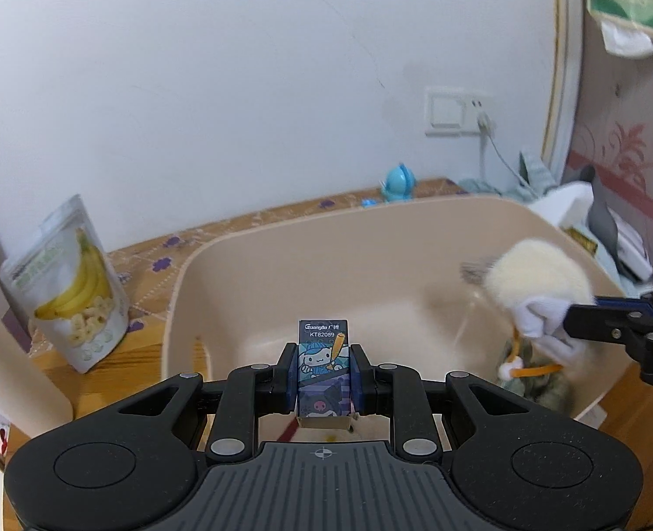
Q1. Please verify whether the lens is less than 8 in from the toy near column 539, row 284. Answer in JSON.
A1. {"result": true}

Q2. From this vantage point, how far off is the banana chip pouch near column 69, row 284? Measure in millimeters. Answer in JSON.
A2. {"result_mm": 247}

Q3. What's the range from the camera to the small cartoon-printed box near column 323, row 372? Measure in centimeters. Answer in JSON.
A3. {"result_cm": 12.9}

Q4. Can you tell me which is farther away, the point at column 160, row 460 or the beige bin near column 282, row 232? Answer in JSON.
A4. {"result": "beige bin near column 282, row 232"}

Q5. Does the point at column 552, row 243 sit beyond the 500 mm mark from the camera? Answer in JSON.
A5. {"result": false}

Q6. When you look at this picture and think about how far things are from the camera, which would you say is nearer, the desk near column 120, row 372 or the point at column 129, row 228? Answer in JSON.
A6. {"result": "desk near column 120, row 372"}

